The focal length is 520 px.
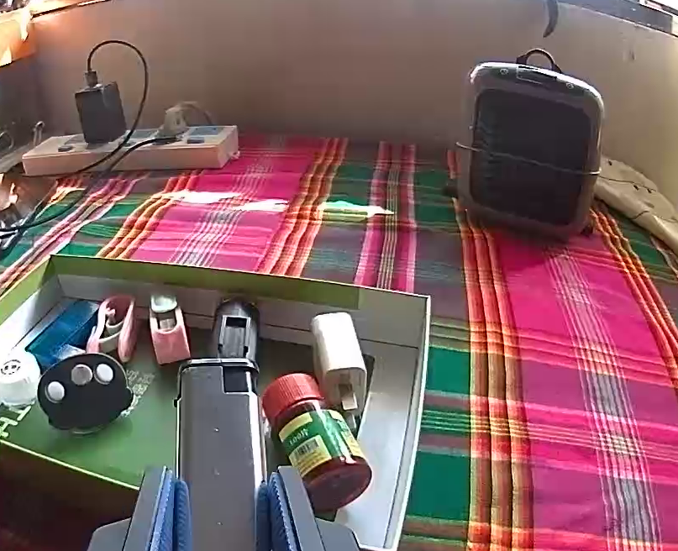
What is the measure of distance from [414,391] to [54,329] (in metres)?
0.203

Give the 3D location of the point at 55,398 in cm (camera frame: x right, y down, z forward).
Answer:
(-13.5, 5.7, 21.5)

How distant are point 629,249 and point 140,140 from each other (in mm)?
512

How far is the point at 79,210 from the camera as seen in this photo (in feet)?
1.457

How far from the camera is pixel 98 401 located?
0.223 m

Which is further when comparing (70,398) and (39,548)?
(70,398)

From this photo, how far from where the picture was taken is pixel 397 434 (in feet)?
0.768

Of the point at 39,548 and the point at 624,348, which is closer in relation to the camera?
the point at 39,548

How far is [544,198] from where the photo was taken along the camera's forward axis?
0.395 metres

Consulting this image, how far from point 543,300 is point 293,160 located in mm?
304

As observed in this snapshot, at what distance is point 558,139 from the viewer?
14.60 inches

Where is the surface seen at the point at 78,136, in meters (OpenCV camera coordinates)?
(-0.313, -0.185, 0.574)

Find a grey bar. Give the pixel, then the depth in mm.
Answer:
(219, 461), 114 mm

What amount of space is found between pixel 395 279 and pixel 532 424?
14.1 centimetres

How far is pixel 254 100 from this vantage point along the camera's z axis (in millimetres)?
626

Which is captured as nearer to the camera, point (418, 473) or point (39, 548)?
point (39, 548)

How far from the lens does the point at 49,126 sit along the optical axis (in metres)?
0.703

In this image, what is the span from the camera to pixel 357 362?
0.745 feet

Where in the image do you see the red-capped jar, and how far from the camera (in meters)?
(317,432), 0.194 meters
